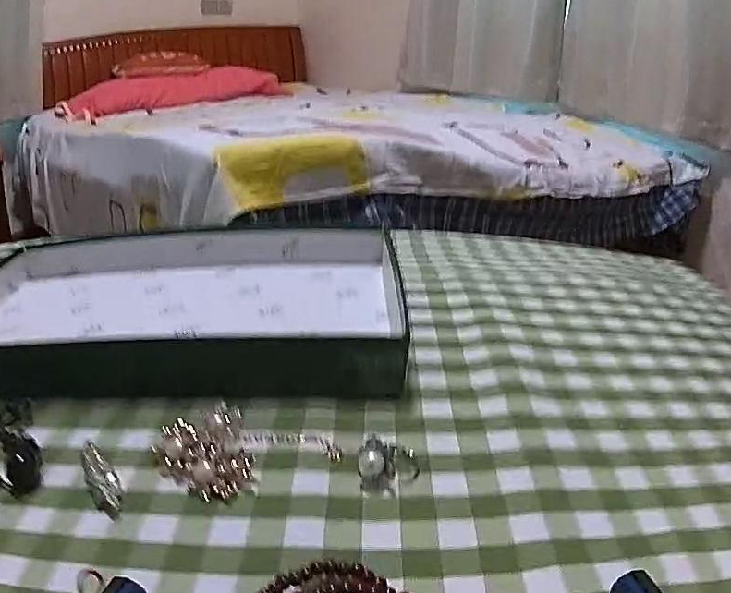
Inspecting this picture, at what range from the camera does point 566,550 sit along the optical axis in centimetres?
18.7

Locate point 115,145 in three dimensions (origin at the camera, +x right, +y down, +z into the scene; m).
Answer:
(-0.460, -0.304, 0.973)

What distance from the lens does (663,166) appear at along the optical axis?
135.4cm

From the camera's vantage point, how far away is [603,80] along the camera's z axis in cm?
162.8

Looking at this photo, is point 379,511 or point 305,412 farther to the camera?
point 305,412

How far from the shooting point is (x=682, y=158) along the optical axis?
1.46 metres

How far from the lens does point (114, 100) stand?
198.4 centimetres

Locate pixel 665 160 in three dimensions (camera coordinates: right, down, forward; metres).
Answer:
(0.807, -0.415, 1.382)

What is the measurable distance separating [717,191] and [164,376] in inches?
66.78

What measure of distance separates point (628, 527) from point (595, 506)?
0.02 m

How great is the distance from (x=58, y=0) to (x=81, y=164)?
1.62 m

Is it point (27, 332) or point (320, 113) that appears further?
point (320, 113)

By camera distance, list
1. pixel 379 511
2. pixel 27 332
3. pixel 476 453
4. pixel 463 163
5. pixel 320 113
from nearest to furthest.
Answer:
pixel 379 511 < pixel 476 453 < pixel 27 332 < pixel 463 163 < pixel 320 113

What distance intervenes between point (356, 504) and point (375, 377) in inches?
3.15

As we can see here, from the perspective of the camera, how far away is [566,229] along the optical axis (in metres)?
1.14

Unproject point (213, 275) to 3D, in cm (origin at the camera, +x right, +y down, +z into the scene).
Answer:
(-12.1, -2.0, 44.4)

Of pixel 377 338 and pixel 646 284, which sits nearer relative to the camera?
pixel 377 338

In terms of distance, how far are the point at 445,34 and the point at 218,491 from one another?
2206 millimetres

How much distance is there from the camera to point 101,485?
206 millimetres

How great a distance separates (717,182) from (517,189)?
3.007ft

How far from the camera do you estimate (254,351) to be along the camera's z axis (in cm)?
27.0

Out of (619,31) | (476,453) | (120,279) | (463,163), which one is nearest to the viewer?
(476,453)

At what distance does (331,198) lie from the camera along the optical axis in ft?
2.48
